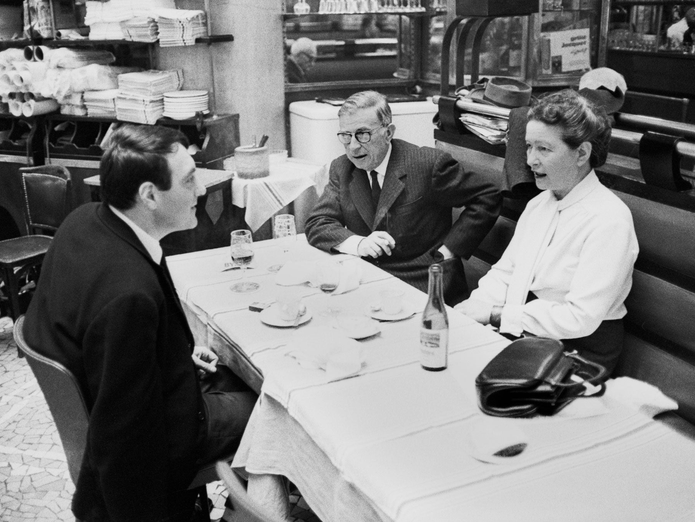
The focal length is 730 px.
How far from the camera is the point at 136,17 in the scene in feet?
16.9

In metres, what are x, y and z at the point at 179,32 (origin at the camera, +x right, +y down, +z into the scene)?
(-1.17, -1.59, 5.11)

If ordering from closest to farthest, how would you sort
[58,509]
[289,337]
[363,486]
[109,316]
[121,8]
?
[363,486] < [109,316] < [289,337] < [58,509] < [121,8]

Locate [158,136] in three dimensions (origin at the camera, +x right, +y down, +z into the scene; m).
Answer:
(-0.53, -0.35, 2.04)

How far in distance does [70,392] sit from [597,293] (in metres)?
1.57

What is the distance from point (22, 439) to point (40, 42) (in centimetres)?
372

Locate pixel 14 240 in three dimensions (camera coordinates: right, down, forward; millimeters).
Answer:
(-2092, -128, 4570)

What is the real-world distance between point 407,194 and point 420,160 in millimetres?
156

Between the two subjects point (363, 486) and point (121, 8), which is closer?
point (363, 486)

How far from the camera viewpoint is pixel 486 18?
144 inches

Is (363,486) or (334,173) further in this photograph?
(334,173)

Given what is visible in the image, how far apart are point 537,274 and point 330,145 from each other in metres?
3.22

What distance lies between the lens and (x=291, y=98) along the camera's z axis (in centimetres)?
591

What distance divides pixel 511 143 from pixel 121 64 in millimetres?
4036

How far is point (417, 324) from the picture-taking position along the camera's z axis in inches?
87.7

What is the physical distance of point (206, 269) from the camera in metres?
2.82

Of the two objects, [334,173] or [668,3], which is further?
[668,3]

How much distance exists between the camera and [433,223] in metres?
3.33

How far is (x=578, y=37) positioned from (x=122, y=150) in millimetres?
4701

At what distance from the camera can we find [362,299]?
245 cm

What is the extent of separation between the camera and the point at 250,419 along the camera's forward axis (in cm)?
195

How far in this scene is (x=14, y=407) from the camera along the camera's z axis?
377 cm

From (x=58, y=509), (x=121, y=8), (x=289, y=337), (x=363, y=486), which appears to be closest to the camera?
(x=363, y=486)
